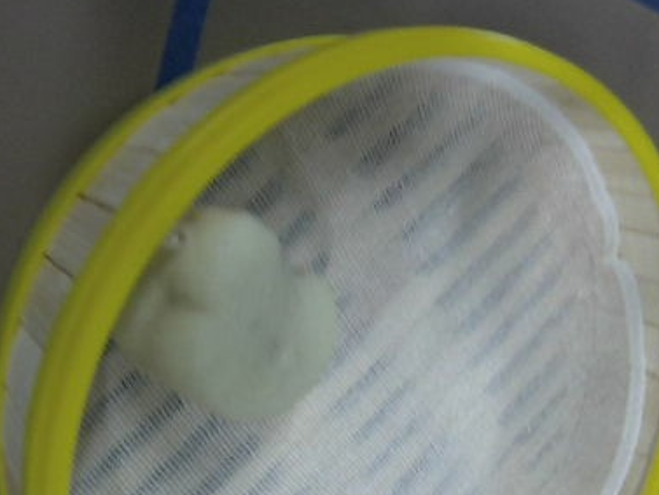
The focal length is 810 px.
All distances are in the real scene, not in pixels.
How far is the spot at pixel [182, 261] located from the spot at pixel [621, 56]?
Answer:
0.207 metres
Tell me whether the spot at pixel [301, 429] is closer to the camera than the spot at pixel [341, 55].
Answer:
no
Between the spot at pixel [341, 55] and the spot at pixel [460, 156], how far is it?
Answer:
0.076 metres
In terms of distance to the camera, which is greater: the spot at pixel [621, 56] or the spot at pixel [254, 209]?
Answer:
the spot at pixel [621, 56]
